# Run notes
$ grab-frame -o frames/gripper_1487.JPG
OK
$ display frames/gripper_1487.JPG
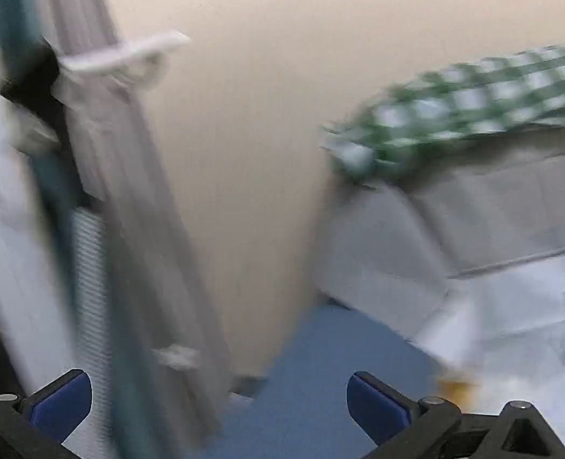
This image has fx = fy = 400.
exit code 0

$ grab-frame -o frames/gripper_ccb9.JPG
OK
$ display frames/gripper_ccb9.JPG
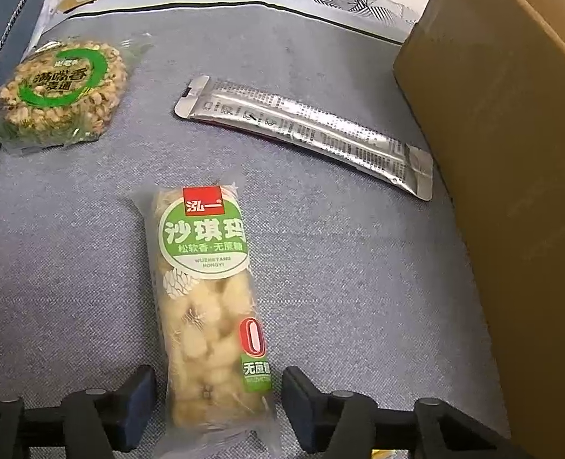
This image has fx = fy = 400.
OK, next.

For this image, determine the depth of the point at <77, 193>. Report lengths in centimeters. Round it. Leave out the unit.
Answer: 19
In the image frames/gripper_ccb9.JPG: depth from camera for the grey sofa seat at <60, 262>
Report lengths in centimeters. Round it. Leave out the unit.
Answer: 17
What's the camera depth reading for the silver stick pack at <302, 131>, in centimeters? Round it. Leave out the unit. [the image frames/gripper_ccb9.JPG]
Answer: 23
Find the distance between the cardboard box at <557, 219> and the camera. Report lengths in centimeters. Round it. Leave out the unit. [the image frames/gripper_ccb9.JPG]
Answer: 16
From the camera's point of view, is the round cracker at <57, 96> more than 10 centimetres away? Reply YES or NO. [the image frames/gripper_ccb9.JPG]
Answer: YES
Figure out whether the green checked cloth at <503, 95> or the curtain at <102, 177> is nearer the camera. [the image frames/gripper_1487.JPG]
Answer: green checked cloth
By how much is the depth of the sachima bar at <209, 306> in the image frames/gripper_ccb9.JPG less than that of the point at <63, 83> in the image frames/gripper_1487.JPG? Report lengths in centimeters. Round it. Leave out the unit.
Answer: 36
